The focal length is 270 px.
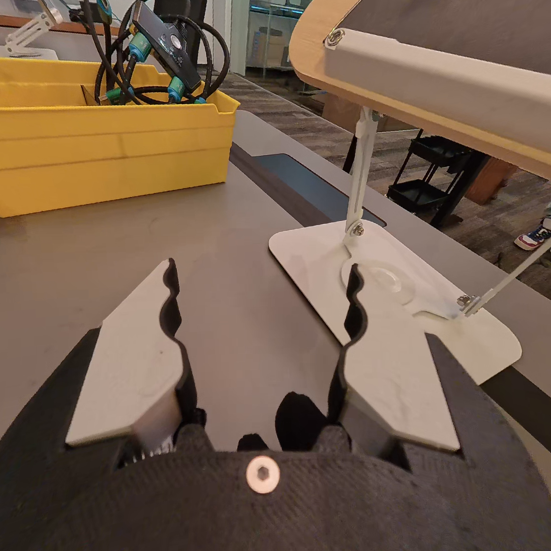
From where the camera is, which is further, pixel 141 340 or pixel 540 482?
pixel 141 340

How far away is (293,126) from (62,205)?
10.417 ft

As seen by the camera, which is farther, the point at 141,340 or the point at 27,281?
the point at 27,281

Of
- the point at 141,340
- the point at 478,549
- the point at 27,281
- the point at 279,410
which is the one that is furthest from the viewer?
the point at 27,281

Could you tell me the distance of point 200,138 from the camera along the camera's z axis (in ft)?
1.108

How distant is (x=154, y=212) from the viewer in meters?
0.326

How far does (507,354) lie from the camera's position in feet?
0.807

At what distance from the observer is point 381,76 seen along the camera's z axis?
0.175 m

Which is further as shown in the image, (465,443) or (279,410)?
(279,410)

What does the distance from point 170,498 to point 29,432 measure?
0.038 metres

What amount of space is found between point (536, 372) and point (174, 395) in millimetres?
308

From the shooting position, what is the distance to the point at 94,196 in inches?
12.28

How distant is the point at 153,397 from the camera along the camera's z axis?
0.210ft

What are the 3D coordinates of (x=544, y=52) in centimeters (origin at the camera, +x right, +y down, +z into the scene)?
(13.0, -10.8, 14.5)

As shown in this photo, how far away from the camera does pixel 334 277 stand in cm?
28.4

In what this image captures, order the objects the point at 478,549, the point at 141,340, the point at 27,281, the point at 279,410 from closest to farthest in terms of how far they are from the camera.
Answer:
the point at 478,549, the point at 141,340, the point at 279,410, the point at 27,281

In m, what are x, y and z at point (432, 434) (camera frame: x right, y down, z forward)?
(0.034, 0.035, 0.060)

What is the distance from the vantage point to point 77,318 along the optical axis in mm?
205

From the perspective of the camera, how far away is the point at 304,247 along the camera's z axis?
0.313m

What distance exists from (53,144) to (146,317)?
10.86 inches

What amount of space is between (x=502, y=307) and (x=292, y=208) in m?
0.263

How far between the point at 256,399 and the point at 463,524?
15.3cm

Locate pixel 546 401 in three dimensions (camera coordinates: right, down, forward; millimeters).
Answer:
(212, 100, 221)
